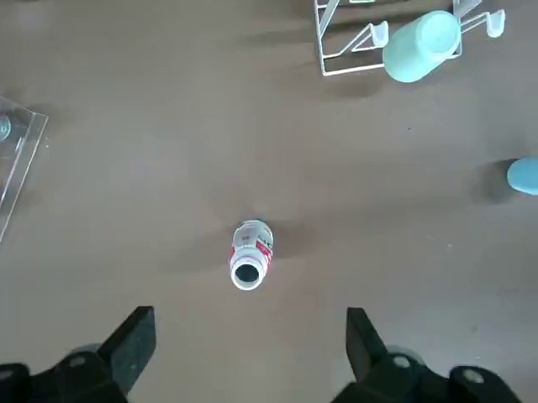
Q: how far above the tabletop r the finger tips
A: 16.5 in
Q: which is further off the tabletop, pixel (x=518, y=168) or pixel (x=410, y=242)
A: Pixel (x=518, y=168)
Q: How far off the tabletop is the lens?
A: 22.3 in
